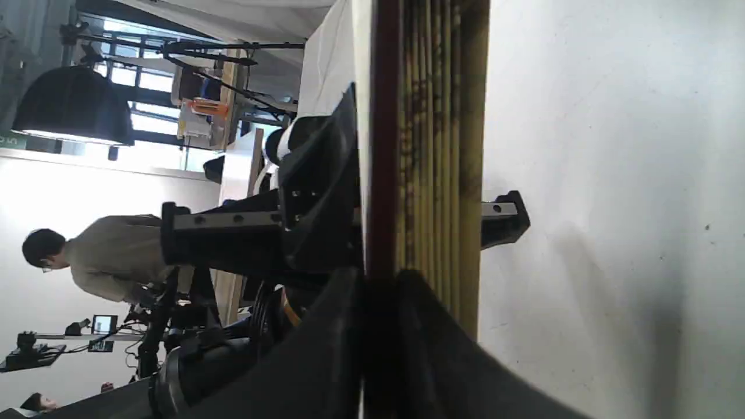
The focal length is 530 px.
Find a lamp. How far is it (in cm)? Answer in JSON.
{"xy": [73, 109], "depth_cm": 335.7}
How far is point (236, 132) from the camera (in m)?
3.15
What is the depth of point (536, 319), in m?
0.28
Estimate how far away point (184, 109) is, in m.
3.40
